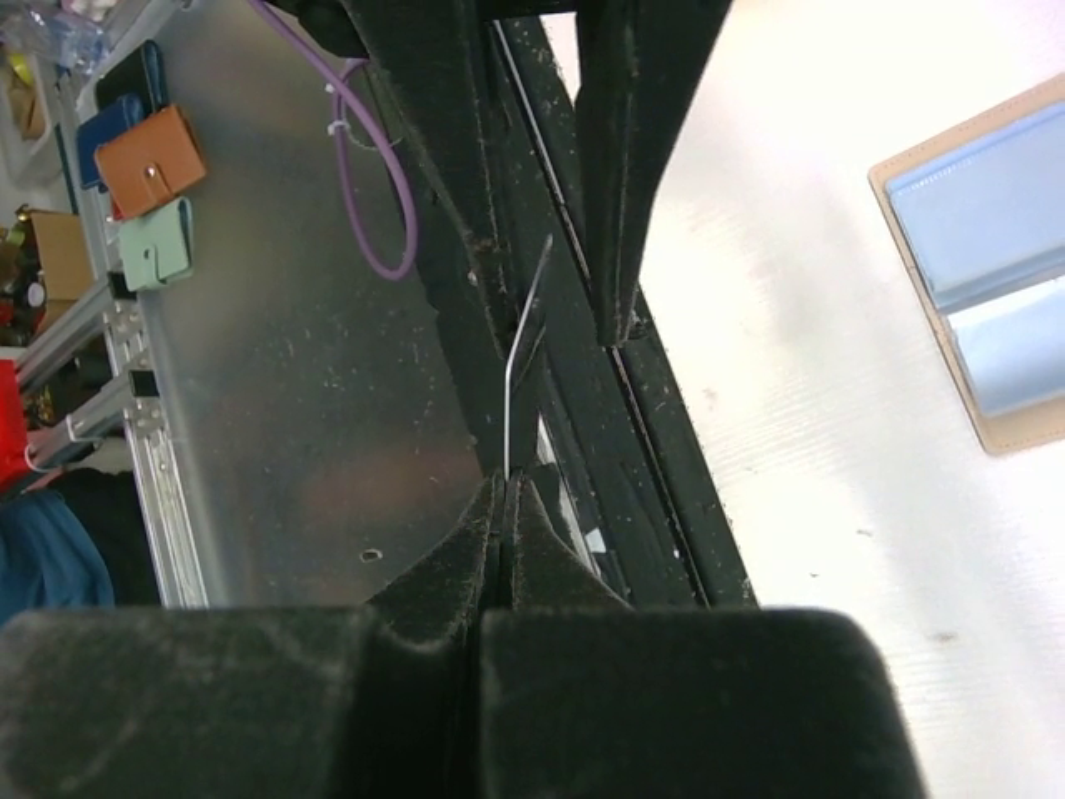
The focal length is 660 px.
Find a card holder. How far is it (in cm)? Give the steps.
Pixel: (153, 162)
Edges: (131, 129), (171, 198)
Span in the image = √((171 − 131)² + (198 − 129)²) = 80 px
Real span ≈ 8.1 cm
Depth = focal length × real span / span in the image = 660 × 8.1 / 80 = 66.8 cm
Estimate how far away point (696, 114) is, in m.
0.390
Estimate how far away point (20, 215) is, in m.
1.727
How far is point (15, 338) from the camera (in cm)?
182.5
